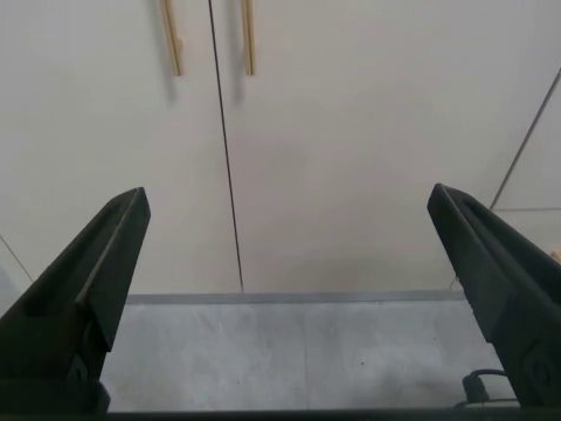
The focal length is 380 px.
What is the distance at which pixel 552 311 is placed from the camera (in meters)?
0.077

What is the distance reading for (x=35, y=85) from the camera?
0.419 metres

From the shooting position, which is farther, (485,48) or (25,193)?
(25,193)

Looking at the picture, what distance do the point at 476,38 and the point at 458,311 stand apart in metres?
0.581

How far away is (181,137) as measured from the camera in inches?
18.77

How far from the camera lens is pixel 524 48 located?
1.400 ft

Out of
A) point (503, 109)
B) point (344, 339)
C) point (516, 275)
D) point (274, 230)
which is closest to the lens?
point (516, 275)

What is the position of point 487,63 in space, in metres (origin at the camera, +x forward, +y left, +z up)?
(0.436, -0.232, 0.164)

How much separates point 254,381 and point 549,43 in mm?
658

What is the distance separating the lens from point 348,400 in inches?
26.54

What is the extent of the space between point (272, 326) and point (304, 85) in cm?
50.5

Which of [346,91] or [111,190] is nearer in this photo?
[346,91]

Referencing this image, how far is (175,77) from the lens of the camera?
0.424 m

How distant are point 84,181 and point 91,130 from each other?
0.088 m

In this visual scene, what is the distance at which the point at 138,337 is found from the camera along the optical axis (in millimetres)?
745

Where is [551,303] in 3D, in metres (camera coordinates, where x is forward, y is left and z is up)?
(0.079, -0.055, -0.019)

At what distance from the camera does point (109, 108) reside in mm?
443
